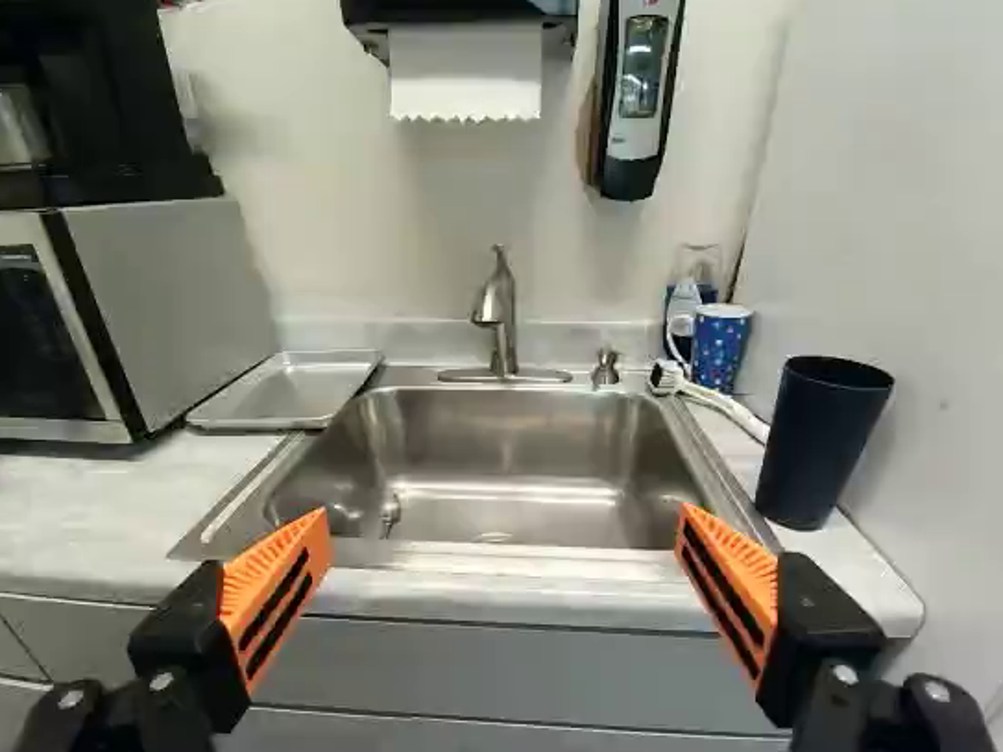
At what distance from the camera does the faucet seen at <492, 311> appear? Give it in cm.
59.3 cm from the camera.

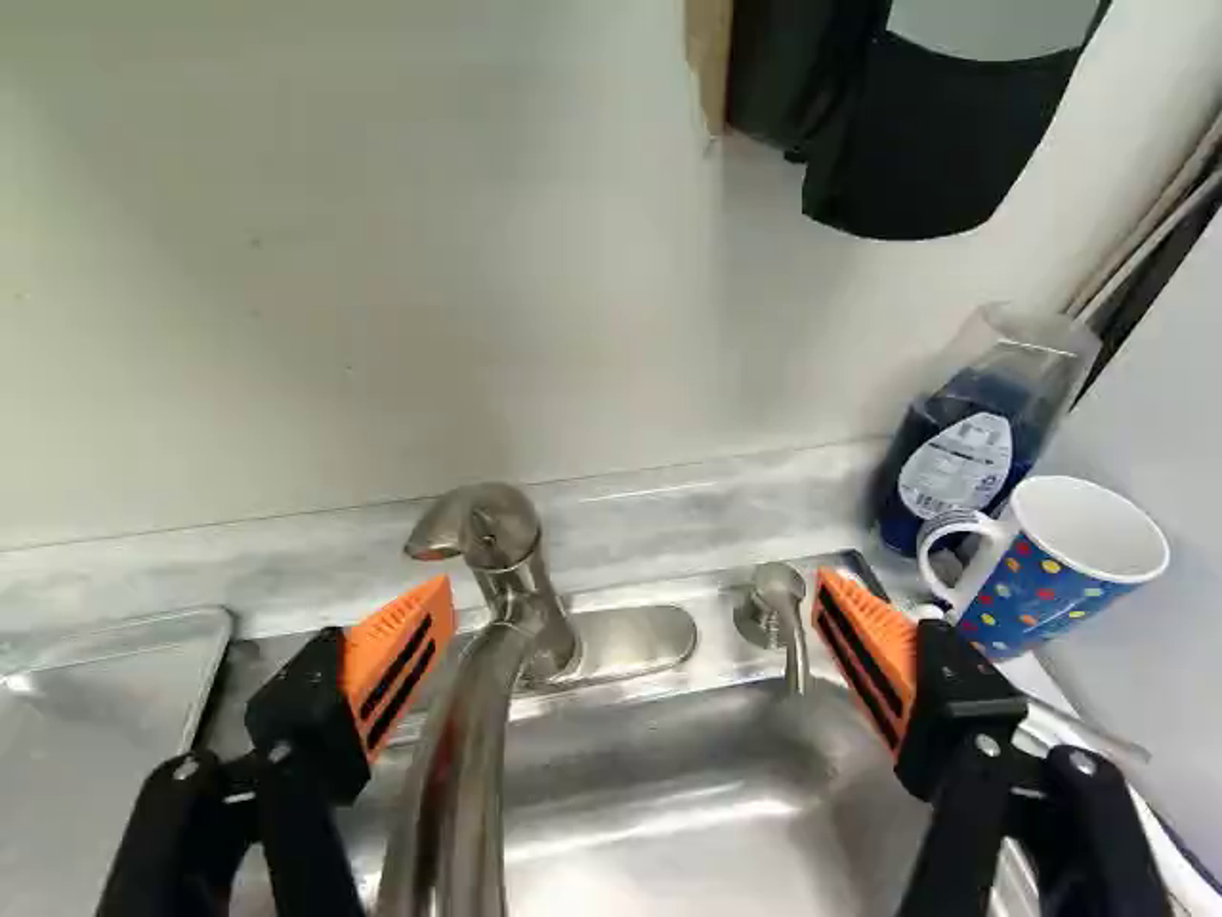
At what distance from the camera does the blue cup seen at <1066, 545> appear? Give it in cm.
28.6 cm from the camera.

